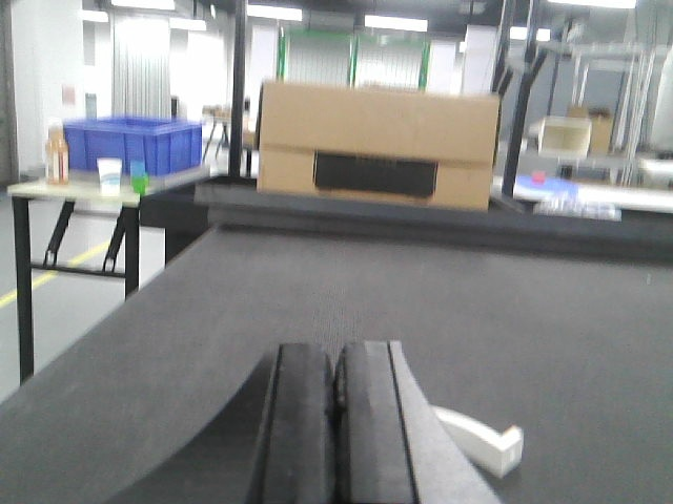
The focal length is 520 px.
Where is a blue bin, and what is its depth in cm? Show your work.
Pixel: (169, 144)
Edges: (66, 141), (201, 150)
Size in pixels = sqrt((201 - 66)**2 + (150 - 141)**2) = 135 px
Real size ~ 45.4 cm
Depth = focal length * real size / size in pixels = 520 * 45.4 / 135 = 174.9 cm
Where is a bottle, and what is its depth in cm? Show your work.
Pixel: (57, 147)
Edges: (57, 126), (57, 183)
Size in pixels = 183 - 126 = 57 px
Real size ~ 17.1 cm
Depth = focal length * real size / size in pixels = 520 * 17.1 / 57 = 156.0 cm
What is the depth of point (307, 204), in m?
1.003
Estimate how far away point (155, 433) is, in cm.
39.3
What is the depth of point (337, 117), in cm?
100.5
